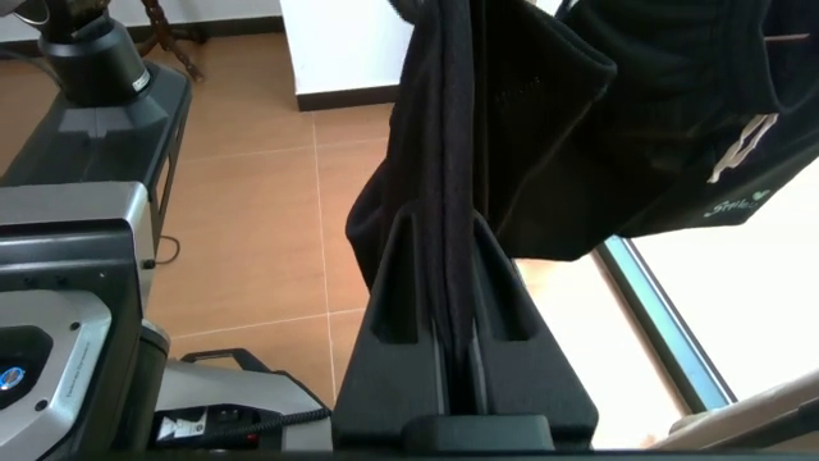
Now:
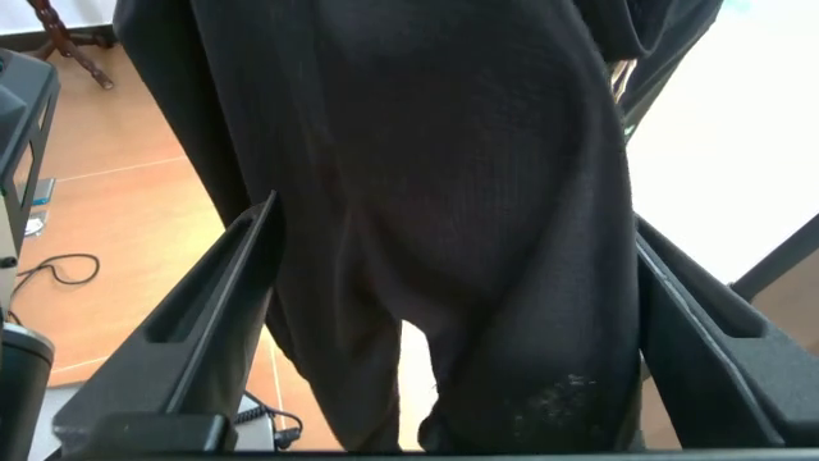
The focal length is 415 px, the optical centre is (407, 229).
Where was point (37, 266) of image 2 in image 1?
hidden
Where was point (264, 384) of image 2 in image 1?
[322, 377]
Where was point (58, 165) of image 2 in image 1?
hidden
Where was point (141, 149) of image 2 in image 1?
[224, 141]
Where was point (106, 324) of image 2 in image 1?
[183, 305]
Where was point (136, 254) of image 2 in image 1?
[213, 241]
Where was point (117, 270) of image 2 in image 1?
[195, 255]
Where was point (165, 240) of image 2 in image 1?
[240, 230]
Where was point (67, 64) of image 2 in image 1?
[166, 58]
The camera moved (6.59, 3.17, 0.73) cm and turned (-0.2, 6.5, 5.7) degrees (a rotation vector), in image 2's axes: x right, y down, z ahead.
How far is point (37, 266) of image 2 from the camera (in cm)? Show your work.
In image 1: hidden, so can't triangulate
Estimated depth ≈ 132.0 cm
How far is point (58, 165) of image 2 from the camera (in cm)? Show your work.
In image 1: hidden, so can't triangulate
Estimated depth ≈ 161.0 cm
